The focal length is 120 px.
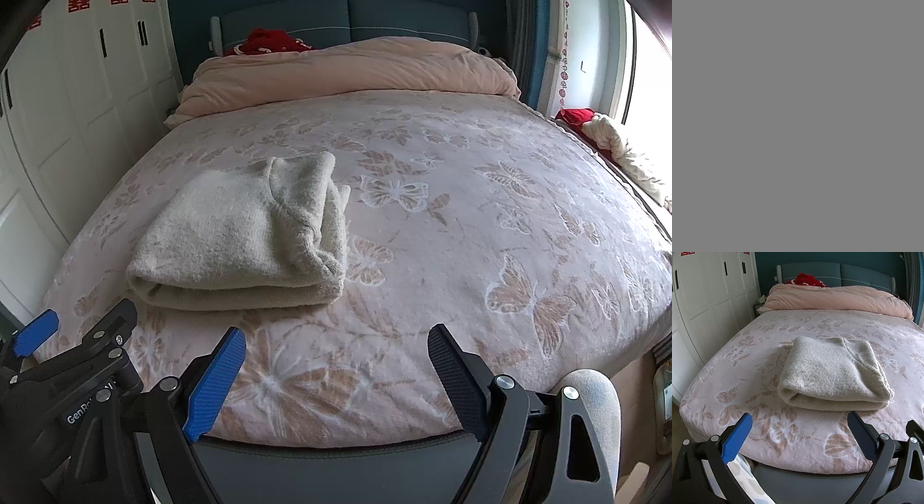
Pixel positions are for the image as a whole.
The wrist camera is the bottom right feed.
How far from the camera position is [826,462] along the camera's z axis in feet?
0.571

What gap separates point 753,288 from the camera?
4.637 feet

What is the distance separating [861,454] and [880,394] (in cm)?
12.2

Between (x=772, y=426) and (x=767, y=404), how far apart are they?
0.184 feet

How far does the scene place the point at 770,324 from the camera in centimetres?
66.7

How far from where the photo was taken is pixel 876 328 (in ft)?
1.793

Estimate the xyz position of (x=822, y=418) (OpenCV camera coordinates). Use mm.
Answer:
(51, 84, 234)

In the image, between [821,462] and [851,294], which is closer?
[821,462]

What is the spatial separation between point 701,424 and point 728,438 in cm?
29.8

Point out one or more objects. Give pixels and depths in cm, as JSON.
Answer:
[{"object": "pink butterfly-print cover", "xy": [791, 434], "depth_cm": 22.0}]

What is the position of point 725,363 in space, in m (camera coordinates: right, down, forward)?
(-0.298, -0.061, 0.426)

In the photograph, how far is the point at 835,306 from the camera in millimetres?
837

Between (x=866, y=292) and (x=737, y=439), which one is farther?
(x=866, y=292)

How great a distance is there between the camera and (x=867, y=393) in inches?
7.91

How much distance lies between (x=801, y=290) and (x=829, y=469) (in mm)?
1216

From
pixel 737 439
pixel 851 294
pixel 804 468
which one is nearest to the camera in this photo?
pixel 737 439

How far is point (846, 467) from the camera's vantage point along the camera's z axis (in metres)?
0.163

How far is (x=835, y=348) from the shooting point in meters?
0.285
